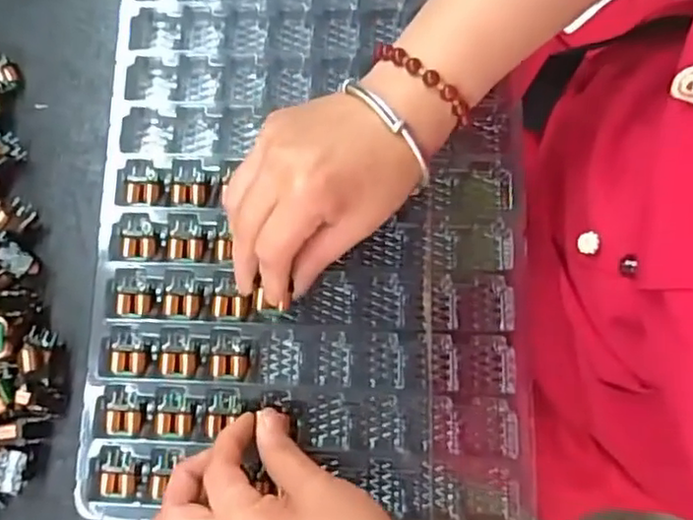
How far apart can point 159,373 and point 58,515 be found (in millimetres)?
97

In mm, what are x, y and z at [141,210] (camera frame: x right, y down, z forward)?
(-119, -29, 364)

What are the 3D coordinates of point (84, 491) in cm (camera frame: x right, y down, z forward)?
(-14.0, 12.3, 34.1)

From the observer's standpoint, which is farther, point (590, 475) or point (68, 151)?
point (590, 475)

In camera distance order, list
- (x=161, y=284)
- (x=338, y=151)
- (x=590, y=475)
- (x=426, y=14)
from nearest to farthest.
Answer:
(x=338, y=151) → (x=426, y=14) → (x=161, y=284) → (x=590, y=475)

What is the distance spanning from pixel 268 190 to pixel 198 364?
4.60 inches

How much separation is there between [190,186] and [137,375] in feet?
0.362

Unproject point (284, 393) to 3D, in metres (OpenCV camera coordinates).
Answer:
(-0.034, 0.072, 0.350)

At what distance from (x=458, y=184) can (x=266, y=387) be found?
0.154 m

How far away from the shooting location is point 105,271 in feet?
1.184

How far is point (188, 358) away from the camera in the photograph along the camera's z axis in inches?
13.96

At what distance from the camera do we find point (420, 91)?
0.306m

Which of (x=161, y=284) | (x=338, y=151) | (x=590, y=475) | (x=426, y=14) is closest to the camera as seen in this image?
(x=338, y=151)

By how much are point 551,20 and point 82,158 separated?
0.917ft

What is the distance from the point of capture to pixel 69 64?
39.7 centimetres

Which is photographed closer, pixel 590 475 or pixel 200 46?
pixel 200 46

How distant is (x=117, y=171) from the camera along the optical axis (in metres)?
0.365

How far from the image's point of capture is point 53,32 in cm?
40.0

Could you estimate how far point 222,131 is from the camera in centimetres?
37.5

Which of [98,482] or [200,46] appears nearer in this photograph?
[98,482]

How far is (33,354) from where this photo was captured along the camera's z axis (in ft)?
1.130

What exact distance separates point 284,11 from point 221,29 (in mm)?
41

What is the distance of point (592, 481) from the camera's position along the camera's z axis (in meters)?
0.456
